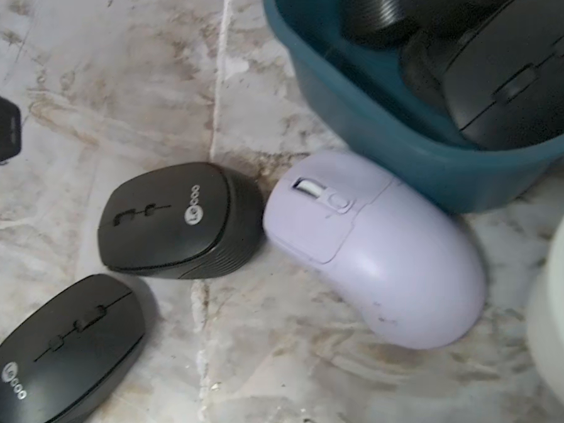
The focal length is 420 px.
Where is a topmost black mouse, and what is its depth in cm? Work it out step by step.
Pixel: (182, 222)
Opposite edges: (180, 164), (180, 278)
Apparent size = 278 - 164 = 114 px
Physical size ~ 5.8 cm
Distance = focal length * physical size / apparent size = 420 * 5.8 / 114 = 21.4 cm
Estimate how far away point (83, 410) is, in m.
0.215
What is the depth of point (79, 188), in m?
0.279
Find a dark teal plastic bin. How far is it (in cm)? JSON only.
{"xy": [458, 190], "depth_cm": 17.6}
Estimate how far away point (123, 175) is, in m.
0.273
